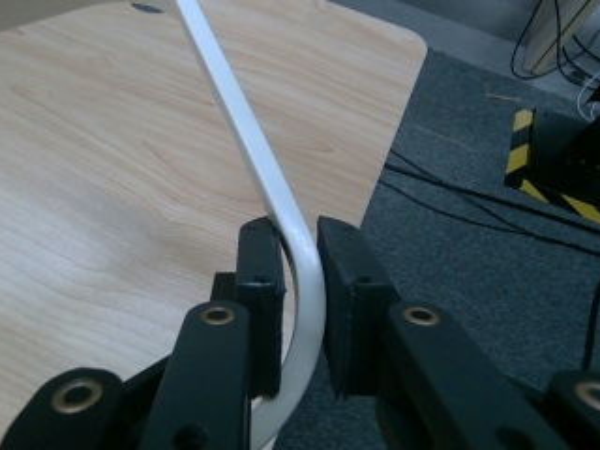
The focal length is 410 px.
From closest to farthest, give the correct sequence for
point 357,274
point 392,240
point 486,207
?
point 357,274, point 392,240, point 486,207

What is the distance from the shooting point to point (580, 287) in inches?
40.70

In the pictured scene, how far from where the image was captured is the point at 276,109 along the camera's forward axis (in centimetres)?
31.8

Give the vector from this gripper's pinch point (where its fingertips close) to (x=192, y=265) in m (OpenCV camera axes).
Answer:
(-0.064, 0.018, 0.130)

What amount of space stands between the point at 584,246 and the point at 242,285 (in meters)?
1.25

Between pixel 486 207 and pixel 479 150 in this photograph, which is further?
pixel 479 150

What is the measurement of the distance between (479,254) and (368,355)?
1.04 m

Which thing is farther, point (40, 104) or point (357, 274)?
point (40, 104)

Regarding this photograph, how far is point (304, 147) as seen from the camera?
304 millimetres

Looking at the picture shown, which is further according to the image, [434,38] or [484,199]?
[434,38]

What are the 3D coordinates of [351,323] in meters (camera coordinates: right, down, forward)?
(0.009, 0.018, 0.077)

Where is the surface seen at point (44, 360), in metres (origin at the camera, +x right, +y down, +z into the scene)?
(-0.135, 0.072, 0.202)

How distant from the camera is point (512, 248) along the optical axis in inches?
41.57

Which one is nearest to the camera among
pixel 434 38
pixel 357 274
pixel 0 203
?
pixel 357 274

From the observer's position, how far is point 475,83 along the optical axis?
4.405 ft

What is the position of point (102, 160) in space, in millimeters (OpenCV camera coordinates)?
(-137, -45, 268)

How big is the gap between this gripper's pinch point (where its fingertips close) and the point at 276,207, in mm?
20

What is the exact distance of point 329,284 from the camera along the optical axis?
0.09 metres

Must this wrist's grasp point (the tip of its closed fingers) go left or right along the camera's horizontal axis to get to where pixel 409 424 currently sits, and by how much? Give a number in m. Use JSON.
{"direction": "right", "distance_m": 0.019}

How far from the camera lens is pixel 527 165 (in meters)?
1.17

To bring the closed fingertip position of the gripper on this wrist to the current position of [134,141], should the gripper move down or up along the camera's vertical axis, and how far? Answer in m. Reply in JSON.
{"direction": "up", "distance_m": 0.066}

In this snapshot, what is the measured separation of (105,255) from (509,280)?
38.95 inches

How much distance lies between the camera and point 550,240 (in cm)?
108.6

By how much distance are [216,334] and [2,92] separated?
0.32 m

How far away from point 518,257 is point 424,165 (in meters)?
0.32

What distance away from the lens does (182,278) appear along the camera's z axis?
0.779 feet

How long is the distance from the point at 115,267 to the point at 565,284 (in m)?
1.09
